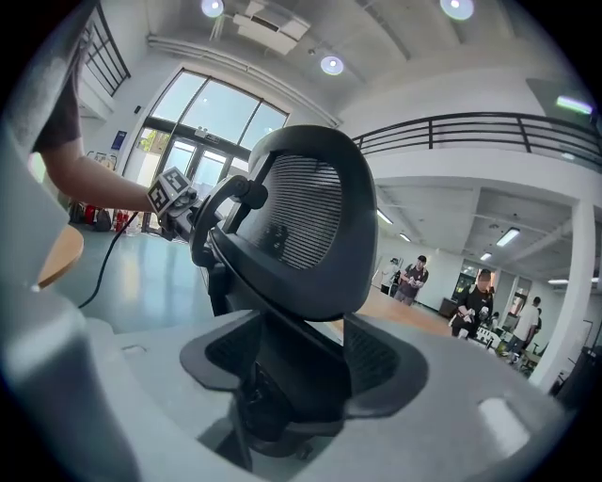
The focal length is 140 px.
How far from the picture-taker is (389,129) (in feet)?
6.926

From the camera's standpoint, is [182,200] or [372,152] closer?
[182,200]

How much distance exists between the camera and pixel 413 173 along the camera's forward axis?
161.4 cm

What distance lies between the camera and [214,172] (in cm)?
305.2

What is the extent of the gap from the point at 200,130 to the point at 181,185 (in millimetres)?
4030

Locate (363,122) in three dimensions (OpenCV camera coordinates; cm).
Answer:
(153.6, -305.0, 280.8)

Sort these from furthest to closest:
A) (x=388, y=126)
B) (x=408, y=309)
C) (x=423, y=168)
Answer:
(x=388, y=126) > (x=423, y=168) > (x=408, y=309)

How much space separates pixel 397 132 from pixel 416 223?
298.4 centimetres

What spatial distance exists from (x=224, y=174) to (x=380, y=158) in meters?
3.544

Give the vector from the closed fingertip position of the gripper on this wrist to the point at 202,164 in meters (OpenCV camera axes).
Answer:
(-2.502, -2.004, 2.721)

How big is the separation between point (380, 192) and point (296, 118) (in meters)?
3.275

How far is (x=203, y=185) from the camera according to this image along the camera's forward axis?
2.987 m

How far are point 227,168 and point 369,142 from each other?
3.463 metres

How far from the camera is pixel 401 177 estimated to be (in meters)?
1.794

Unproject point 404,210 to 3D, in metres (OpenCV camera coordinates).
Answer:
(2.832, -0.893, 3.400)

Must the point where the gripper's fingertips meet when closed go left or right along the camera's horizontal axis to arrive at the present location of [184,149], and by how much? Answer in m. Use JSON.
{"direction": "left", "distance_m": 2.886}

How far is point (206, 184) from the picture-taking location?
3.016 m

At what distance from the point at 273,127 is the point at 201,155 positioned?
214.8 cm

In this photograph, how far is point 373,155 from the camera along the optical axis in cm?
246.2

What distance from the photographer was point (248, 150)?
3262 millimetres

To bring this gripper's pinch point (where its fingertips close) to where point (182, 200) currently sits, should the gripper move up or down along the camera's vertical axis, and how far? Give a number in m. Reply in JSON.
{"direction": "up", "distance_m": 0.151}

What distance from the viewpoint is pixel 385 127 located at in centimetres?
217.8

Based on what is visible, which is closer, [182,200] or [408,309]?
[182,200]

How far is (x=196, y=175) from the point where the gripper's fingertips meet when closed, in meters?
4.148

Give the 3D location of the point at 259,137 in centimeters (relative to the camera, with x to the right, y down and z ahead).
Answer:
(-123.1, -291.8, 332.9)

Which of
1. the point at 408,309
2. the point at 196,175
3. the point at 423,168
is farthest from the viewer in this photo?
the point at 196,175

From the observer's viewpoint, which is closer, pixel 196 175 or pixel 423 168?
pixel 423 168
